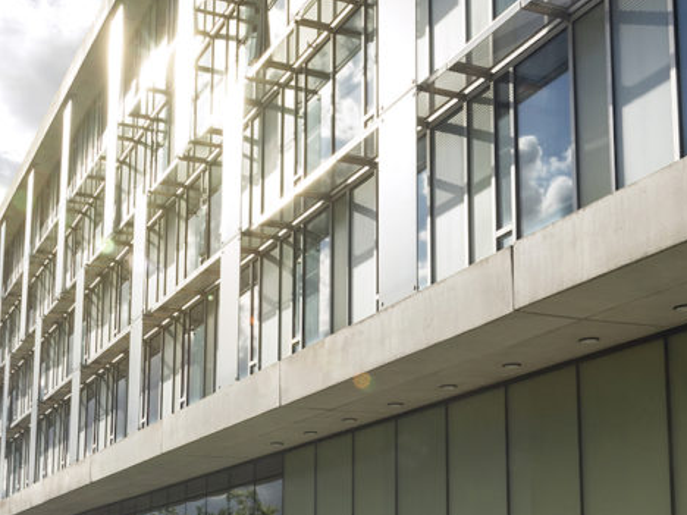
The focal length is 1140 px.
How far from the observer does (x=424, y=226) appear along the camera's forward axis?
18263 mm

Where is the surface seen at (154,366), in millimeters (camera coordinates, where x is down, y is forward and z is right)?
(3063, 32435, -5233)

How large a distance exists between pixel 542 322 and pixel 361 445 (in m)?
9.42

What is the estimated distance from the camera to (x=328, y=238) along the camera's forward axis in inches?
879

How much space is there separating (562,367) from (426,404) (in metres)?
4.25

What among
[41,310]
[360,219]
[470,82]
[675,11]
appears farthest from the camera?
[41,310]

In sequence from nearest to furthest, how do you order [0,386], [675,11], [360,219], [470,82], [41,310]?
[675,11] → [470,82] → [360,219] → [41,310] → [0,386]

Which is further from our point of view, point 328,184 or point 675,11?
point 328,184

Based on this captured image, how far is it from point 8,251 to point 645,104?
50.8 m

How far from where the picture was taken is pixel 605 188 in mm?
14053

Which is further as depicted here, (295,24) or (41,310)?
(41,310)

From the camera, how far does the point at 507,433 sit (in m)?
17.8

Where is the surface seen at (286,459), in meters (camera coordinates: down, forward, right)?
(4.70, 26.40, -1.31)

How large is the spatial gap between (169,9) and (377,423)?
17384 mm

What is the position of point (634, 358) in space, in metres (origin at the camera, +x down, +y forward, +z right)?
(1.36, 15.03, 3.93)

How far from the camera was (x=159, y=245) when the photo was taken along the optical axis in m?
33.0

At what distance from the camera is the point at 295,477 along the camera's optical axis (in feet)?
84.6

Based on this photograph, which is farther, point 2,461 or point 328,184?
point 2,461

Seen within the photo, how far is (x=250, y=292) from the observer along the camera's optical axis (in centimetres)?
2533

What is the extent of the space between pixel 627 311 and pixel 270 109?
13.3 m

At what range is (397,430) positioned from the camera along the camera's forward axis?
2153 cm

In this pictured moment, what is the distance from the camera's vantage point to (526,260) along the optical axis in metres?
13.4

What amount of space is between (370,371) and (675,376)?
4.98 m
